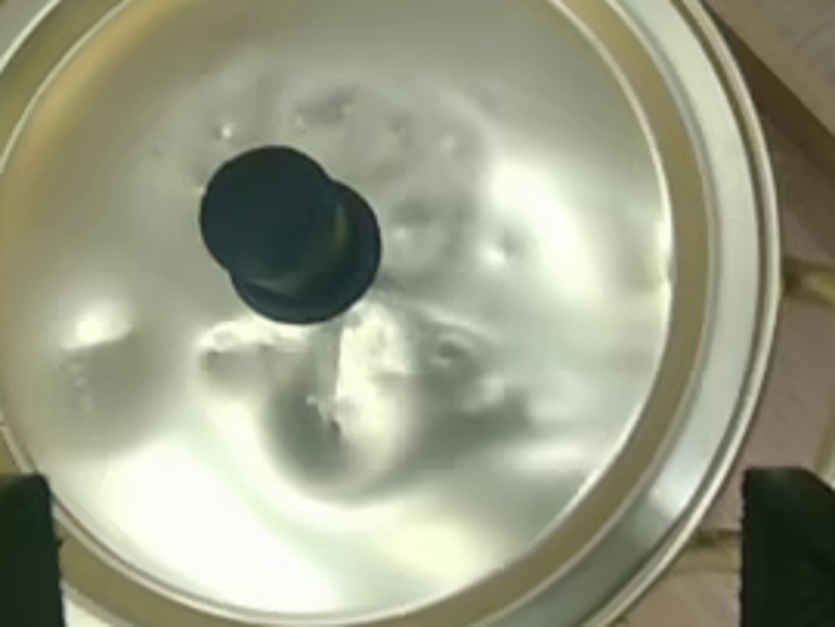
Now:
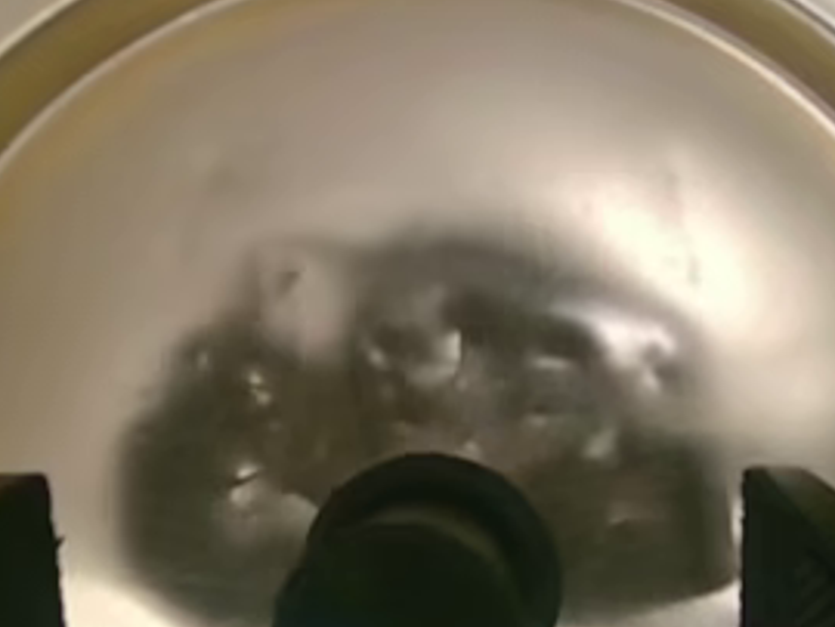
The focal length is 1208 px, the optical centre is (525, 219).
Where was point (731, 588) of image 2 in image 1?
[485, 283]
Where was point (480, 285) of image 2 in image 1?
[360, 91]
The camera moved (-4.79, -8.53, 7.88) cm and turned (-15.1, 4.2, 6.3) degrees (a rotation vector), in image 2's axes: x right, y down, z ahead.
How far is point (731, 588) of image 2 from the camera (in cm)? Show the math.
Match in image 1: (485, 283)
Lens distortion: small
Without the rotation = (485, 283) rotated by (15.1, -4.2, -6.3) degrees = (383, -30)
Shift in y = -30 - 588 = -618 px
Pixels from centre = -30 - 219 = -249 px
Depth = (focal length * move down - pixels from centre * move ahead) / shift = (1208 * (-8.53) - (-249) * 7.88) / (-618) = (-10304.24 - (-1962.12)) / (-618) = -8342.12 / (-618) = 13.5 cm
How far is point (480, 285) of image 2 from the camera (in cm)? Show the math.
Match in image 1: (360, 91)
Lens distortion: small
Without the rotation = (360, 91) rotated by (15.1, -4.2, -6.3) degrees = (222, -226)
Shift in y = -226 - 285 = -511 px
Pixels from centre = -226 - 219 = -445 px
Depth = (focal length * move down - pixels from centre * move ahead) / shift = (1208 * (-8.53) - (-445) * 7.88) / (-511) = (-10304.24 - (-3506.6)) / (-511) = -6797.64 / (-511) = 13.3 cm
